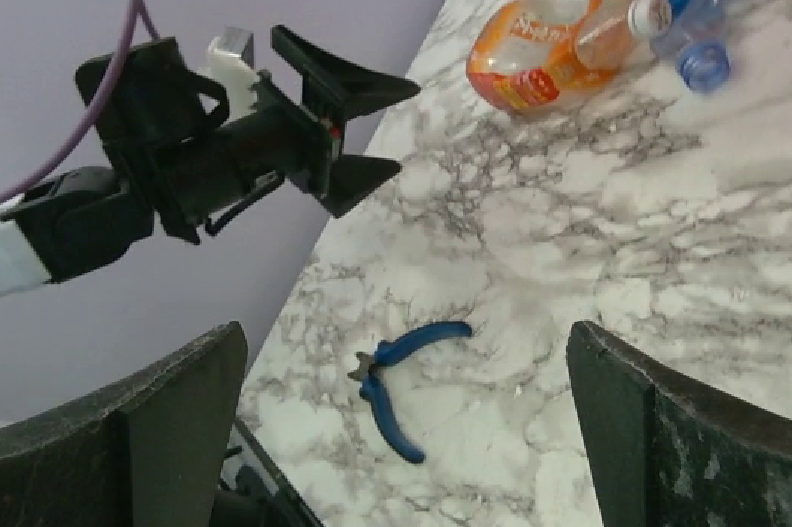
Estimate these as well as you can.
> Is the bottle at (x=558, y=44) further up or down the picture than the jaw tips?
up
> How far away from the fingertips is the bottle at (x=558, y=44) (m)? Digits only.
0.401
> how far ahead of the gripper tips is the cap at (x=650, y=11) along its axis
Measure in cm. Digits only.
33.5
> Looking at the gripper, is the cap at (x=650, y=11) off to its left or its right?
right
